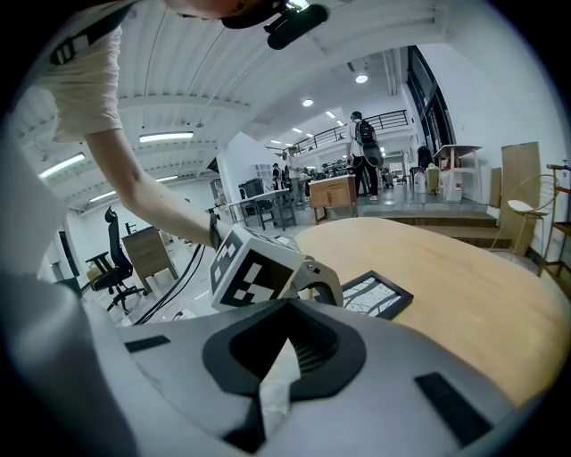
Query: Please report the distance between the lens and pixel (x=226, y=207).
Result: It's about 380.0cm away.
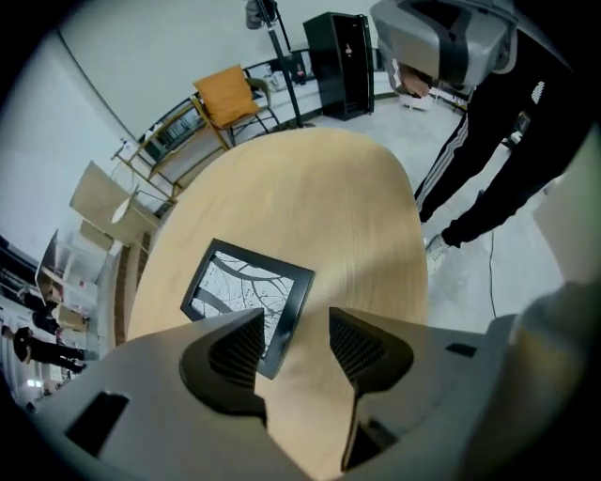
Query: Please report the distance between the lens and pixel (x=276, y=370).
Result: It's about 10.8cm away.
